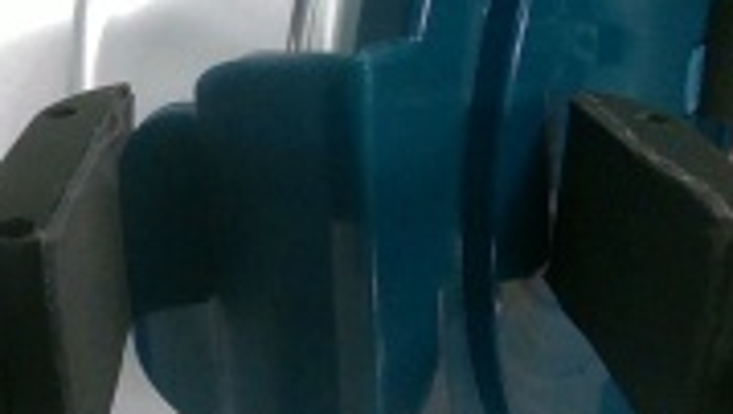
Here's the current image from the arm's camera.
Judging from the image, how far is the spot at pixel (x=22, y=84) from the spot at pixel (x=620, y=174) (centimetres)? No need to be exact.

11 cm

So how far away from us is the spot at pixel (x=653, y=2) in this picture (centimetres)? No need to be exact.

16 cm

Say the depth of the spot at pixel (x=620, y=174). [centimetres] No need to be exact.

10 cm

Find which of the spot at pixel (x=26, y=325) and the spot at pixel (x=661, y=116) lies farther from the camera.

the spot at pixel (x=661, y=116)

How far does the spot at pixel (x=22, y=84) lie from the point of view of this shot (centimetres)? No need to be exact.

16 cm

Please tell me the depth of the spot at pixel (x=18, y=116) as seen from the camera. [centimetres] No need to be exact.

16 cm

